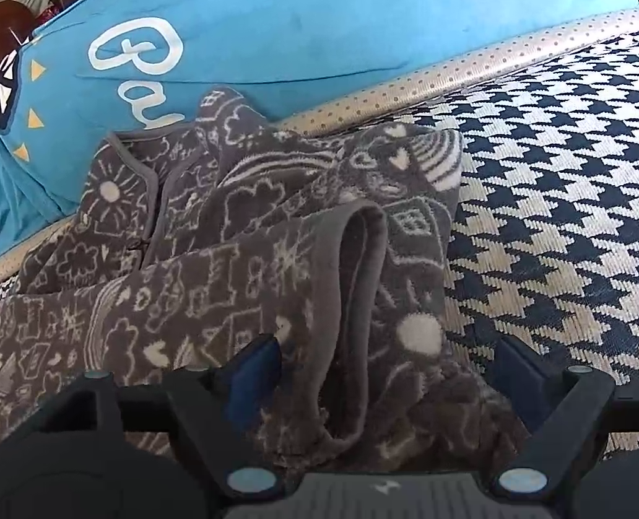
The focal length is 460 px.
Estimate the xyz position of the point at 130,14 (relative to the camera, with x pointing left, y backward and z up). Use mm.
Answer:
(157, -309, 190)

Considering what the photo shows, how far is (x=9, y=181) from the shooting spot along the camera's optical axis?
0.384m

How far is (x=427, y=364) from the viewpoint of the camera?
0.136 meters

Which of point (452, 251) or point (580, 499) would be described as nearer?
point (580, 499)

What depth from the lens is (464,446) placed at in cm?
12.3

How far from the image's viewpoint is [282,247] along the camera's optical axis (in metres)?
0.180

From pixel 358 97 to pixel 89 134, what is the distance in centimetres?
23.6

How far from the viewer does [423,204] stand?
190 mm

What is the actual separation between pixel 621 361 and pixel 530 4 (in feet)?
0.874

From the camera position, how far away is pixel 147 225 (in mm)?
296

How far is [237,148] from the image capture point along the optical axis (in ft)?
0.880

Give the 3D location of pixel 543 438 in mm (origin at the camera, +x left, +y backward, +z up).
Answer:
(-35, -64, -29)

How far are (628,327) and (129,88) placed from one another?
37.1cm

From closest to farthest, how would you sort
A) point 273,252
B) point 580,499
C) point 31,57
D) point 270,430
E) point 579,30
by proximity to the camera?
point 580,499 < point 270,430 < point 273,252 < point 579,30 < point 31,57

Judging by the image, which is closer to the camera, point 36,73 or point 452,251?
point 452,251

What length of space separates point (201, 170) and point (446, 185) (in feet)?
0.559

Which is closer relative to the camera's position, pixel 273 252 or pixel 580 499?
pixel 580 499

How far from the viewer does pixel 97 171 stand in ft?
1.026

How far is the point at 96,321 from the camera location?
24.4 centimetres

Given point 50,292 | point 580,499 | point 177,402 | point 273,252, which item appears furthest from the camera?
point 50,292

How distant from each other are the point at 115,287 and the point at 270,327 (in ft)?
0.411

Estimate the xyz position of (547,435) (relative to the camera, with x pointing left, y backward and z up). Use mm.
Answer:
(-36, -64, -29)

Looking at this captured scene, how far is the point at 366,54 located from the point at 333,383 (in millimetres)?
253
